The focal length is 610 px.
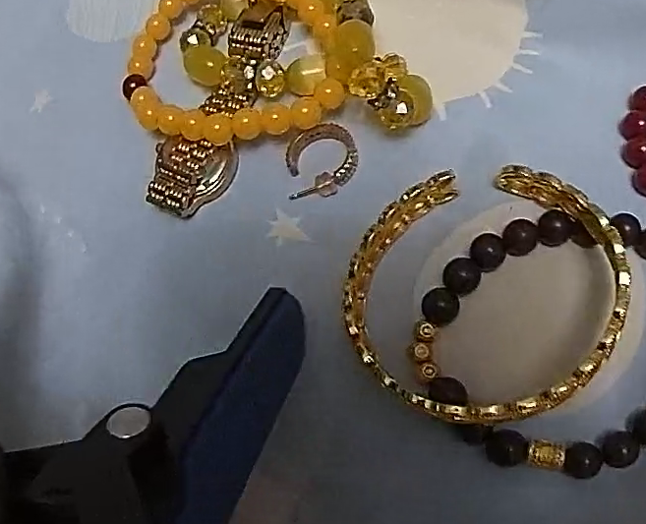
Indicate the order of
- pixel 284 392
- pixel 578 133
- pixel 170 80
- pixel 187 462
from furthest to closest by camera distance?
1. pixel 170 80
2. pixel 578 133
3. pixel 284 392
4. pixel 187 462

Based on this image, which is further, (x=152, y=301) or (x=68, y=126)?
(x=68, y=126)

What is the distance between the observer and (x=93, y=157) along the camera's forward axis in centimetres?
16.3

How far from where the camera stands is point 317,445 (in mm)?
128

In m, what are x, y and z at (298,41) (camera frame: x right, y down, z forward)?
(-0.009, -0.060, 0.161)

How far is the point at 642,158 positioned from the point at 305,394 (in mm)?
95

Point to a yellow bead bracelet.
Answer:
(168, 111)

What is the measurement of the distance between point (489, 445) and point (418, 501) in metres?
0.019

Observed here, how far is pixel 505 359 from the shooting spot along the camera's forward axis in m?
0.125

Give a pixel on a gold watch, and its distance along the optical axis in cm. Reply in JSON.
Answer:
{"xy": [183, 180], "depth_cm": 15.0}

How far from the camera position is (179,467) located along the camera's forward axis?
0.264ft

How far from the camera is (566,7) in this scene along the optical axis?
0.142 m

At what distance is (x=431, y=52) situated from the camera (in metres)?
0.152

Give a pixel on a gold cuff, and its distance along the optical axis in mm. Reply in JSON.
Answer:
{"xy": [389, 263], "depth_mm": 137}

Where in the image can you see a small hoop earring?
[325,170]

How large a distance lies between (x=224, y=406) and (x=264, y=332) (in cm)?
1.9

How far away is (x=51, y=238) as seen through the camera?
15.8 cm

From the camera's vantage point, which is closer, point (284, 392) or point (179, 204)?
point (284, 392)

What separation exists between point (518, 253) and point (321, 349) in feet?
0.159

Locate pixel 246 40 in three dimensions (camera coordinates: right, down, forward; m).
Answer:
(-0.022, -0.057, 0.155)

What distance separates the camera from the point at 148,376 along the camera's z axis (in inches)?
5.54
